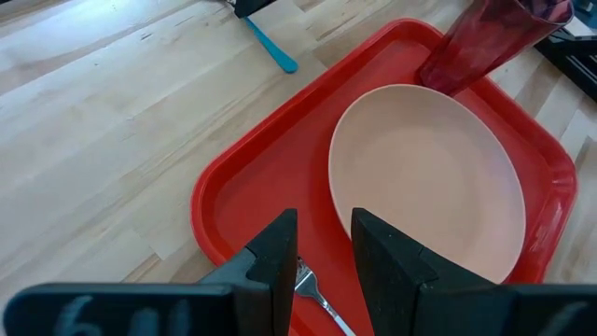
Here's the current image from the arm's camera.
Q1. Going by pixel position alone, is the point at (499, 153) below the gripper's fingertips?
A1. No.

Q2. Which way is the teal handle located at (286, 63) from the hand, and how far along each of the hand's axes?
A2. In gripper coordinates, the offset from the fingertips to the teal handle located at (286, 63) is 0.029 m left, 0.052 m up and 0.313 m forward.

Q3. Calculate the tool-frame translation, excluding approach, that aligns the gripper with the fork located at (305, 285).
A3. To point right at the fork located at (305, 285), I need to shift 0.006 m left and 0.151 m down.

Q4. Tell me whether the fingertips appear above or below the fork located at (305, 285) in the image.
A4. In the image, the fingertips are above the fork located at (305, 285).

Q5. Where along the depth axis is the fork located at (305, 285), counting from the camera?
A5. From the viewpoint of this photo, the fork located at (305, 285) is 0.296 m away.

